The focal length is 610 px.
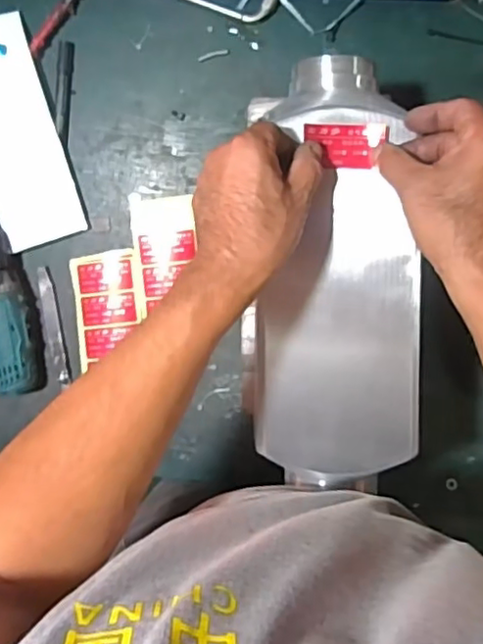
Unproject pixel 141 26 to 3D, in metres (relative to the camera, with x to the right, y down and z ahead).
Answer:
(-0.113, -0.333, 0.652)

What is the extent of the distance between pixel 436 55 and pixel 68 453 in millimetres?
556

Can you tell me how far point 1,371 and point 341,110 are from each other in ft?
1.517

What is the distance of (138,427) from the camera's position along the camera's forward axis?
0.375 m

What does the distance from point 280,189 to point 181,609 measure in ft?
0.845

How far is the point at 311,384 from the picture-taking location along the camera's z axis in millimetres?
499

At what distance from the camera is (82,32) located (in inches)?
25.92

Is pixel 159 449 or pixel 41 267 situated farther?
pixel 41 267

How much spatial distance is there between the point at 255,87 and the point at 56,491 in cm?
48.2

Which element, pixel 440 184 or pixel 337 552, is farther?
pixel 440 184

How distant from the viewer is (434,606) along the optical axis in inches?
10.86

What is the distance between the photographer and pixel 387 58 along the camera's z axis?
644 millimetres

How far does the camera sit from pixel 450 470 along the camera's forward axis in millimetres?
703

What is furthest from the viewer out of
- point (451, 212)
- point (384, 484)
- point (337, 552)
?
point (384, 484)

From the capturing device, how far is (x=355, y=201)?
0.476 metres

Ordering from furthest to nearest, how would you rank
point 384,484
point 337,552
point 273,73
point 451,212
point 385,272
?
1. point 384,484
2. point 273,73
3. point 385,272
4. point 451,212
5. point 337,552

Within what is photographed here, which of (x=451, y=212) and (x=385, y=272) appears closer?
(x=451, y=212)

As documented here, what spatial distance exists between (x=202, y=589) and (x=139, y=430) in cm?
12.3

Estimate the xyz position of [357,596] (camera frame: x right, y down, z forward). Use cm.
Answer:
(5.6, 13.1, 31.4)

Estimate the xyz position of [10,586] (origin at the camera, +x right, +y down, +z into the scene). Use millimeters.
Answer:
(-119, 134, 333)

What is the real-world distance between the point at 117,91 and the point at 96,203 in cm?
13.0

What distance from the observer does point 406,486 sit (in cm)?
71.6

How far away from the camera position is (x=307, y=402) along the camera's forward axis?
0.500 meters
